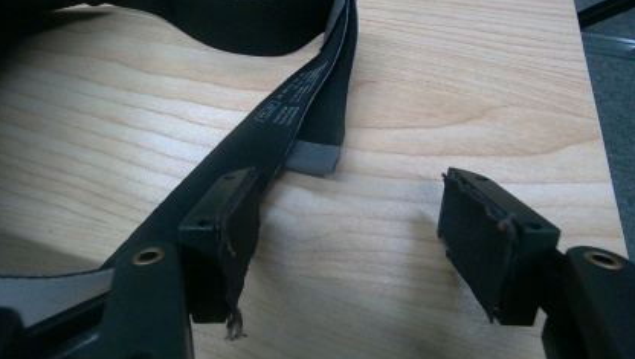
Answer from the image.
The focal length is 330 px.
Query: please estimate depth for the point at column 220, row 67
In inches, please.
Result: 5.8
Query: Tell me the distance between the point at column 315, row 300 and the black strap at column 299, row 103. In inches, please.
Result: 2.9
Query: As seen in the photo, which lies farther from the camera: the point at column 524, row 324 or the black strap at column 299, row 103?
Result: black strap at column 299, row 103
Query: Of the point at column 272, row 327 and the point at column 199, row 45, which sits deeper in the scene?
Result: point at column 199, row 45
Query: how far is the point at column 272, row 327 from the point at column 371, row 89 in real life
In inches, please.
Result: 3.9
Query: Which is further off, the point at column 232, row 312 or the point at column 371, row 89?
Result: point at column 371, row 89
